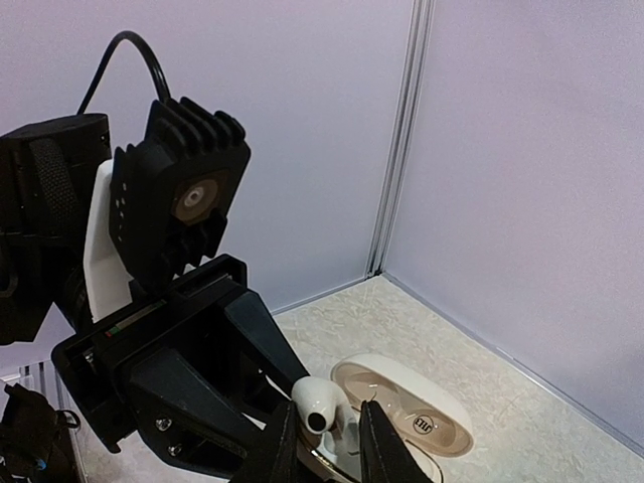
On the horizontal axis of the image, the gripper is positioned relative to the open lid near (x=418, y=408) on the left.
If the open lid near (x=418, y=408) were picked up and set down at the white earbud near (x=320, y=400), it would have traveled across the image to the left.
